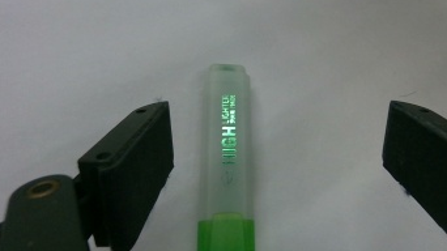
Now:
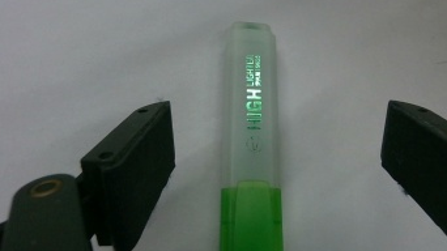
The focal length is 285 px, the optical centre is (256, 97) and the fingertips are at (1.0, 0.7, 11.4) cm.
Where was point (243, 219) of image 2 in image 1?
[218, 250]
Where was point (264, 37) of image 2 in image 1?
[239, 78]
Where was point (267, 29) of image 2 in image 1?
[242, 70]
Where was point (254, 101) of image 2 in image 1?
[229, 137]
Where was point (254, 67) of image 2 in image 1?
[229, 106]
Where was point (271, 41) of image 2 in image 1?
[245, 81]
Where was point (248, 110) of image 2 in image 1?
[224, 146]
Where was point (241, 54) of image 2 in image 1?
[217, 94]
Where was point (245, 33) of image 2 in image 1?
[221, 74]
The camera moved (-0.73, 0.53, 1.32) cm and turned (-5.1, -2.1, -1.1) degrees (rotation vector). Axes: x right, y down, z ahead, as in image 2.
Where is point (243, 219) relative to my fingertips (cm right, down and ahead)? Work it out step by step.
Same point in image 1: (218, 250)
Lens distortion: small
Corrected for the turn = (218, 250) rotated by (5.1, 2.1, 1.1) degrees = (227, 218)
Parallax in x = 227 - 243 = -16 px
Pixels from centre = 227 - 256 = -29 px
Depth = (focal length × move right - pixels from centre × move ahead) / parallax = (285 × (-0.73) - (-29) × 1.32) / (-16) = (-208.05 - (-38.28)) / (-16) = -169.77 / (-16) = 10.6 cm
Right of the camera = (x - centre x) × depth / focal length = (243 - 256) × 10.6 / 285 = -0.5 cm
Down from the camera = (y - centre y) × depth / focal length = (219 - 97) × 10.6 / 285 = 4.5 cm
Offset = (right, down, depth) - fingertips = (-0.5, 4.5, 10.6) - (1.0, 0.7, 11.4) = (-1.5, 3.8, -0.8) cm
Between the fingers? no
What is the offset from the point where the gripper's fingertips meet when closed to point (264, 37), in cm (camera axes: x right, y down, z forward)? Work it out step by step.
Same point in image 1: (239, 78)
Lens distortion: small
Corrected for the turn = (239, 78) rotated by (5.1, 2.1, 1.1) degrees = (250, 52)
Parallax in y = 52 - 37 = 15 px
Pixels from centre = 52 - 97 = -45 px
Depth = (focal length × move down - pixels from centre × move ahead) / parallax = (285 × 0.53 - (-45) × 1.32) / 15 = (151.05 - (-59.4)) / 15 = 210.45 / 15 = 14.0 cm
Right of the camera = (x - centre x) × depth / focal length = (264 - 256) × 14.0 / 285 = 0.4 cm
Down from the camera = (y - centre y) × depth / focal length = (37 - 97) × 14.0 / 285 = -2.9 cm
Offset = (right, down, depth) - fingertips = (0.4, -2.9, 14.0) - (1.0, 0.7, 11.4) = (-0.6, -3.6, 2.6) cm
Between the fingers? no
